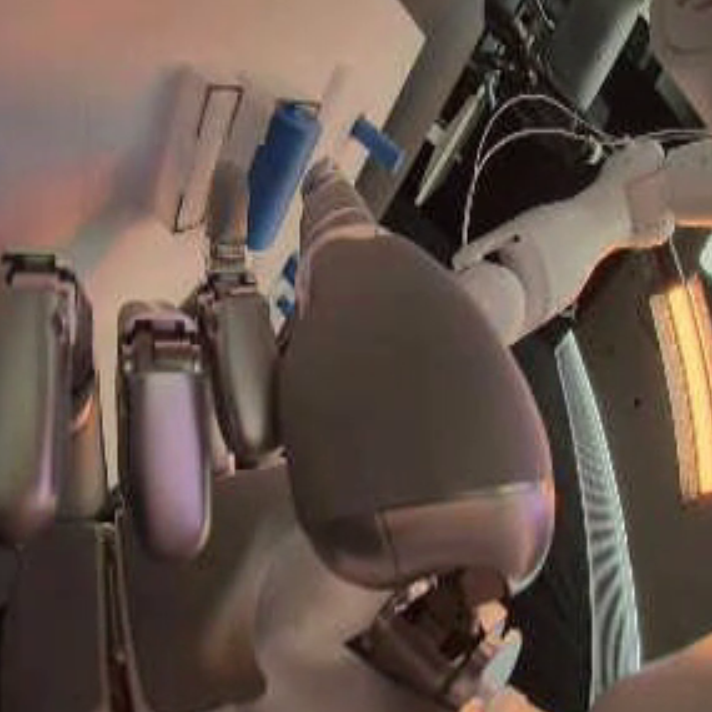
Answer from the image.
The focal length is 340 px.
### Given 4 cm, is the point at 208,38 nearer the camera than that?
No.

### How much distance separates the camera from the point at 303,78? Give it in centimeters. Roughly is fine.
Its depth is about 15 cm.

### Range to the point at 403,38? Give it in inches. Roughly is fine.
It's roughly 9 in from the lens.

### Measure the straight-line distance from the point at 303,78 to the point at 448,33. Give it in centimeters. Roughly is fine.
31 cm

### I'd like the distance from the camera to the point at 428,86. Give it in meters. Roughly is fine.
About 0.40 m.

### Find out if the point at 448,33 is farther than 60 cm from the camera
No.

